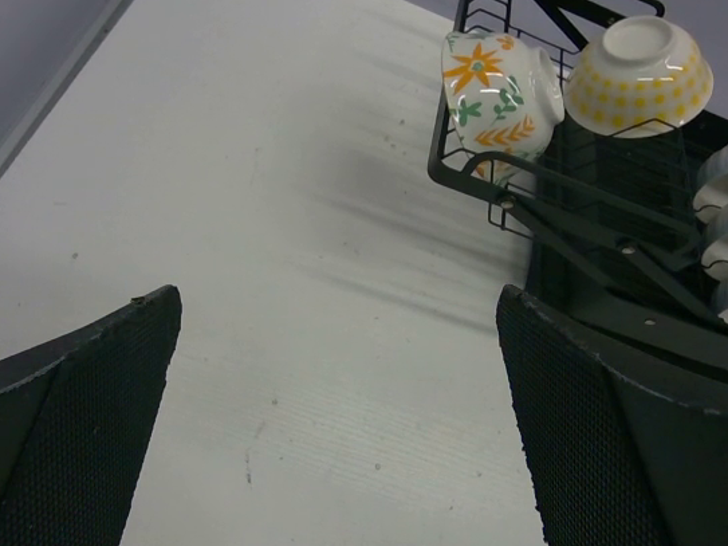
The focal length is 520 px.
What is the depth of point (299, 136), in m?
0.52
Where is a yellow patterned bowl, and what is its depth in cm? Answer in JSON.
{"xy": [640, 81], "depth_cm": 41.6}
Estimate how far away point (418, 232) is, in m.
0.51
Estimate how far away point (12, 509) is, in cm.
7.7
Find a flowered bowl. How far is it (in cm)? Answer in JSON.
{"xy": [503, 90], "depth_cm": 33.3}
